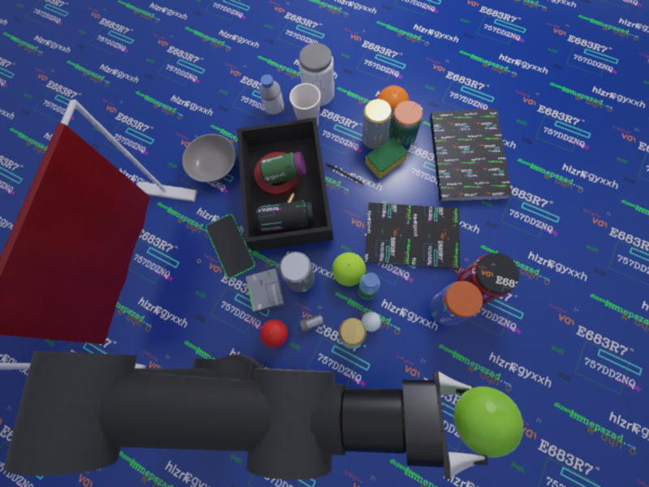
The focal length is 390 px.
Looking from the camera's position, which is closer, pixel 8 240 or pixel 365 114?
pixel 8 240

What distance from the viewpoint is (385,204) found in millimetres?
953

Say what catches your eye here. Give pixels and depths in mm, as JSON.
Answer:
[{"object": "cup", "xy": [306, 99], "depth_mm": 1001}, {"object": "jar", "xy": [456, 303], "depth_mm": 744}, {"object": "sponge", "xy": [386, 157], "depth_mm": 961}, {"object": "can", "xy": [376, 123], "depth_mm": 904}]

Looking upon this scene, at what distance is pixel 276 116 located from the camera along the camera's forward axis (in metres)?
1.05

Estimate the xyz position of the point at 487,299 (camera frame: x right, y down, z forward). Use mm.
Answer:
(335, 116, 798)

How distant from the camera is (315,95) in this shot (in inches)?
38.41

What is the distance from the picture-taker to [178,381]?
469 millimetres

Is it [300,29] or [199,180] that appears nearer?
[199,180]

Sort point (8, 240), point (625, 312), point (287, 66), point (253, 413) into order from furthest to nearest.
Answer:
1. point (287, 66)
2. point (625, 312)
3. point (8, 240)
4. point (253, 413)

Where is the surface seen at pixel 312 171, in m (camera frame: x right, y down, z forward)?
(-0.030, -0.185, 1.000)

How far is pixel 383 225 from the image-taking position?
937 mm

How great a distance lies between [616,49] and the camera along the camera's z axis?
1069mm

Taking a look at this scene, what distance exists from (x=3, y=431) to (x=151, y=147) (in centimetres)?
74.0

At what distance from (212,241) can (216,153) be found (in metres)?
0.25

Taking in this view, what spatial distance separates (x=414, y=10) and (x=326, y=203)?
69.7cm

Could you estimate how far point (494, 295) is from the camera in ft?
2.48

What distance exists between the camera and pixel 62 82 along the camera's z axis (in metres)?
1.13

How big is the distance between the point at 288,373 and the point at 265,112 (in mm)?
788
